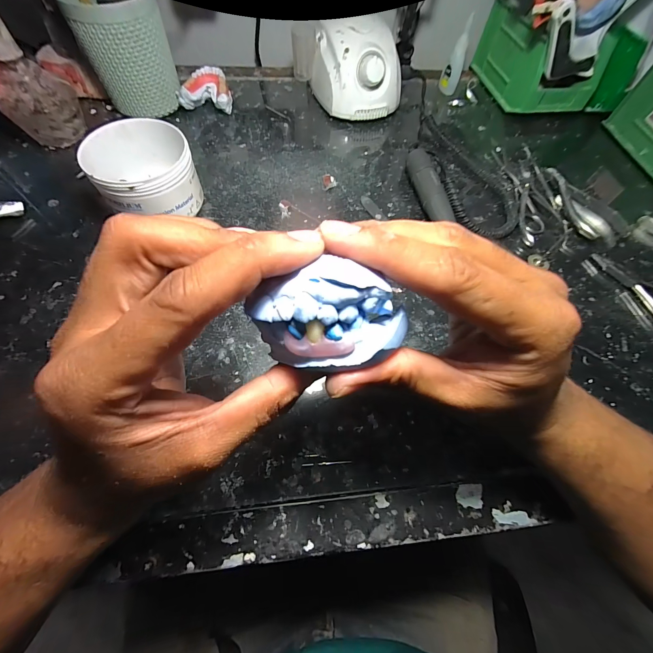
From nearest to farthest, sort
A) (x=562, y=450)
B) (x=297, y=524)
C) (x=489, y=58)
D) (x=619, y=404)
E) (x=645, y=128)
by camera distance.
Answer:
(x=562, y=450) < (x=297, y=524) < (x=619, y=404) < (x=645, y=128) < (x=489, y=58)

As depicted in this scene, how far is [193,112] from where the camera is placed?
0.406 meters

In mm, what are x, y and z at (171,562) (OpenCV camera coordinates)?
(-99, 150, 189)

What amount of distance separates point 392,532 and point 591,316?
276mm

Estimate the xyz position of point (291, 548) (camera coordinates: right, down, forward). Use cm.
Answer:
(-2.3, 14.7, 19.7)

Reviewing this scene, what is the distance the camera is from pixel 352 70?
0.371 metres

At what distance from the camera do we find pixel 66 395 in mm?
87

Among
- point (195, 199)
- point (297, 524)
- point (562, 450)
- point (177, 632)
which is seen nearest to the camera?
point (562, 450)

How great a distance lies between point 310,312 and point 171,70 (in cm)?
45.0

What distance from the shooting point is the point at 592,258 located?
329 mm

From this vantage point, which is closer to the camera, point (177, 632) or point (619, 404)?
point (619, 404)

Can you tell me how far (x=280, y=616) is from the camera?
344mm

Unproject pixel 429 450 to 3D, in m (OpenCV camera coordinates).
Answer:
(0.079, 0.095, 0.230)

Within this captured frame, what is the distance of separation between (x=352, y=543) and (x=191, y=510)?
112 millimetres

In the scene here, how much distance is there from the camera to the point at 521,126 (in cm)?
43.8

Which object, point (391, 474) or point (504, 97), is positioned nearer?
point (391, 474)

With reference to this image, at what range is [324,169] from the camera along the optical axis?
369mm

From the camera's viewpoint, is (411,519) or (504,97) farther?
(504,97)

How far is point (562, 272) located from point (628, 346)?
3.52 inches

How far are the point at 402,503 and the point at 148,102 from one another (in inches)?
19.99

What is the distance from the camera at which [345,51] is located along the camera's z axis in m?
0.367

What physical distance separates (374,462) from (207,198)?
0.316m

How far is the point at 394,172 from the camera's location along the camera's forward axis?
373mm
